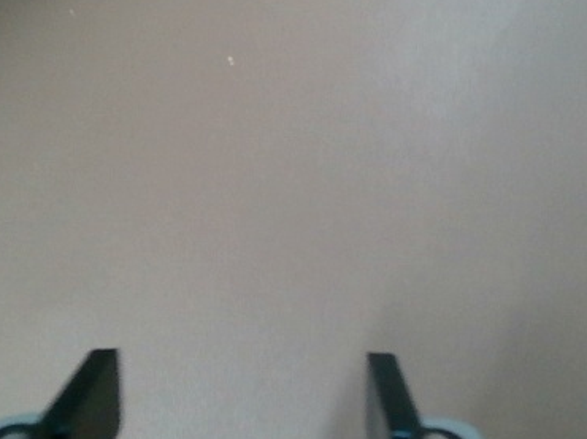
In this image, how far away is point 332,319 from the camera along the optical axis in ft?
1.080

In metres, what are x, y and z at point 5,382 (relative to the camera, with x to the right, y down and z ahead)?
(-0.156, 0.088, 0.339)

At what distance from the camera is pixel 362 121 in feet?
1.214

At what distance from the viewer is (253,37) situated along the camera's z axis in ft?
1.328

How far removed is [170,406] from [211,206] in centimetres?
11.1

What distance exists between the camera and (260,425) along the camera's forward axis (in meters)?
0.314

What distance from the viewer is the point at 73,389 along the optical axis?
0.450 feet

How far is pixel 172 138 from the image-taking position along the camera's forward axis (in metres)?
0.384

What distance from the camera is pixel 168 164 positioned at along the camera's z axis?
377 millimetres

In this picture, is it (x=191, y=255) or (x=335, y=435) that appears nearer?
(x=335, y=435)

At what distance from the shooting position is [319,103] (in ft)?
1.243

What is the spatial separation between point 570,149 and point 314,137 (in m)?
0.146

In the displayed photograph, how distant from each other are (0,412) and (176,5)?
28.0cm

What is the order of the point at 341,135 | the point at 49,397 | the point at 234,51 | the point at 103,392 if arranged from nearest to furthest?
the point at 103,392 < the point at 49,397 < the point at 341,135 < the point at 234,51

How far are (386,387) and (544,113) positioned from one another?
27.1cm

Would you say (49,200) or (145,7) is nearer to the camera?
(49,200)

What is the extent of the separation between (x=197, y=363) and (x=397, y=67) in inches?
8.39

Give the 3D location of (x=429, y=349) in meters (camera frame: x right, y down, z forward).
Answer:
(0.068, 0.065, 0.317)

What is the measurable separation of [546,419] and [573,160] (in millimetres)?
139

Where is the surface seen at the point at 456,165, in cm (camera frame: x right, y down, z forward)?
(9.3, -3.1, 35.1)

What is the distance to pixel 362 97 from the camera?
0.376 metres

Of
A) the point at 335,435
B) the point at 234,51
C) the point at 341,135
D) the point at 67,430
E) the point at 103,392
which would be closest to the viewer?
the point at 67,430

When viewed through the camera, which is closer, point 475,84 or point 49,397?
point 49,397
